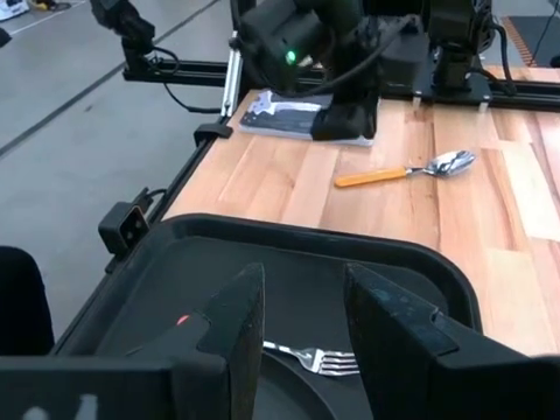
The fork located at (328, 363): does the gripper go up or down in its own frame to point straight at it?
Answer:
down
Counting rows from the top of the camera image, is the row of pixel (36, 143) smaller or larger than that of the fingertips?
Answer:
smaller
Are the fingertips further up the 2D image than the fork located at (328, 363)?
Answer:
yes
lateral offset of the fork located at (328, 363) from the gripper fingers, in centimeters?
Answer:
3.8 cm to the right
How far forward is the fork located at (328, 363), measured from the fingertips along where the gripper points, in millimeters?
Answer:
approximately 165 mm
